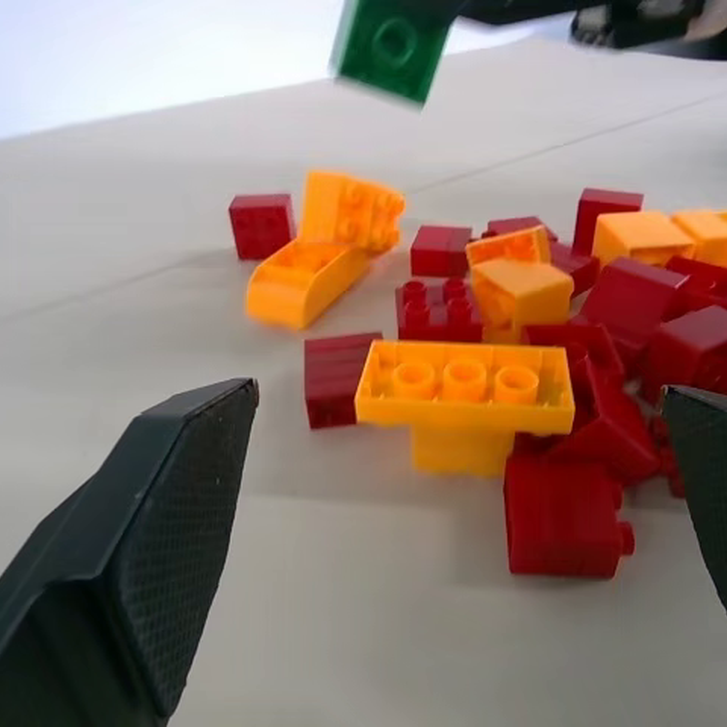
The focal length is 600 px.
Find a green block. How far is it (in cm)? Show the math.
Pixel: (390, 46)
Endpoints: (339, 29), (438, 62)
Span in pixels = √((438 - 339)² + (62 - 29)²) = 104 px
True span ≈ 3.0 cm
Depth = focal length · true span / span in pixels = 600 · 3.0 / 104 = 17.3 cm
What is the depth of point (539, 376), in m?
0.170
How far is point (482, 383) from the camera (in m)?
0.164
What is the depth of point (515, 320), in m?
0.218
